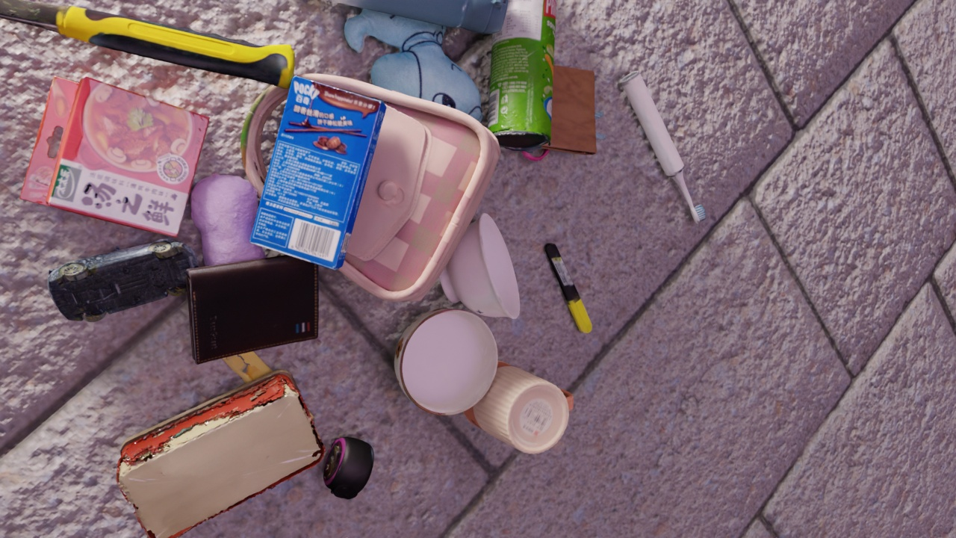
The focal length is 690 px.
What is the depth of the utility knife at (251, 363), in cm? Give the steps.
Opposite edges: (191, 353), (295, 384)
Physical span across the view ~ 10.8 cm
Span in the image = sqrt((295 - 191)**2 + (384 - 353)**2) = 109 px
Distance from the camera = focal length * physical span / span in the image = 690 * 10.8 / 109 = 68.4 cm
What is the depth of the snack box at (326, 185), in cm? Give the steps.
Opposite edges: (339, 88), (293, 257)
Physical span across the view ~ 15.9 cm
Span in the image = sqrt((339 - 293)**2 + (257 - 88)**2) = 175 px
Distance from the camera = focal length * physical span / span in the image = 690 * 15.9 / 175 = 62.7 cm
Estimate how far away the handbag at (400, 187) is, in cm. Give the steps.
Opposite edges: (248, 115), (469, 225)
Physical span across the view ~ 24.0 cm
Span in the image = sqrt((469 - 248)**2 + (225 - 115)**2) = 247 px
Distance from the camera = focal length * physical span / span in the image = 690 * 24.0 / 247 = 67.0 cm
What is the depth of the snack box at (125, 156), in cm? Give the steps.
Opposite edges: (38, 134), (194, 177)
Physical span across the view ~ 14.1 cm
Span in the image = sqrt((194 - 38)**2 + (177 - 134)**2) = 162 px
Distance from the camera = focal length * physical span / span in the image = 690 * 14.1 / 162 = 60.1 cm
